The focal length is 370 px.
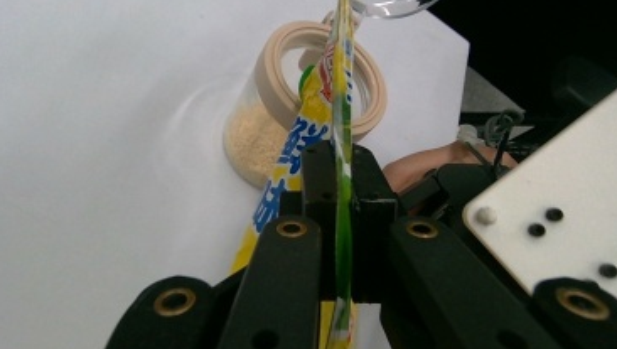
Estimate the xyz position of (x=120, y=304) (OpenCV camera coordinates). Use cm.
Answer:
(-10.5, 7.3, 20.1)

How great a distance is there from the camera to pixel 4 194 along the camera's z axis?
19.5cm

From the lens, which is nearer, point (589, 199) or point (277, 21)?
point (589, 199)

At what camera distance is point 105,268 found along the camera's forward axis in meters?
0.204

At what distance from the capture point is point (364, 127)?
0.207m

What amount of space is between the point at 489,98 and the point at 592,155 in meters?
1.672

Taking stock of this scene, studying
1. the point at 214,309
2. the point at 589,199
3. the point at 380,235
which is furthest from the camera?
the point at 589,199

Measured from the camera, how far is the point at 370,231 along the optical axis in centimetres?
8.3

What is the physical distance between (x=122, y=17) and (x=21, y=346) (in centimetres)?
22.6

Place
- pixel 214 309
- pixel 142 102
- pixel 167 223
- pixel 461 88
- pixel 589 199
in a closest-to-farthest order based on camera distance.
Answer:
1. pixel 214 309
2. pixel 589 199
3. pixel 167 223
4. pixel 142 102
5. pixel 461 88

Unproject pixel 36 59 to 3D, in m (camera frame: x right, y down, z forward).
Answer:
(-0.179, -0.076, 0.230)

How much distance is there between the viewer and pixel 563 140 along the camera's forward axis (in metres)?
0.119

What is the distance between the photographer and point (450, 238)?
7.3 cm

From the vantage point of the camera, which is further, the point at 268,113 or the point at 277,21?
the point at 277,21

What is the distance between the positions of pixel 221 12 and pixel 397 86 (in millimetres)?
187

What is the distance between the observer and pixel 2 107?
21.1 centimetres

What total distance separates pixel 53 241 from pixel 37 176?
0.041m

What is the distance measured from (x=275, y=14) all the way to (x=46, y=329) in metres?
0.300

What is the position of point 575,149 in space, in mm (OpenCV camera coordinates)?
(84, -8, 117)

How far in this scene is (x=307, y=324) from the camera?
0.171 ft

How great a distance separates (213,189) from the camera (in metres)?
0.251

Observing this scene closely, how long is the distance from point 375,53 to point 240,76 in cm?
16.0

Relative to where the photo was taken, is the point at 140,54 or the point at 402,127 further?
the point at 402,127
